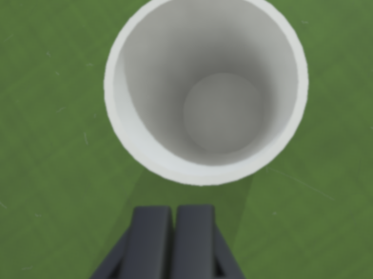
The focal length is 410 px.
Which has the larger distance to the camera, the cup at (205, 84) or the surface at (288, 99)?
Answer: the cup at (205, 84)
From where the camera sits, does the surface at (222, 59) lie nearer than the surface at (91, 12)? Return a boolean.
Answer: true
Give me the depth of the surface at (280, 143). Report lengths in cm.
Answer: approximately 12.8 centimetres
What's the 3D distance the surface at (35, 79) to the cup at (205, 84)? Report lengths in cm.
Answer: approximately 9.4 centimetres
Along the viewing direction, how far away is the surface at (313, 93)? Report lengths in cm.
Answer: approximately 20.2 centimetres
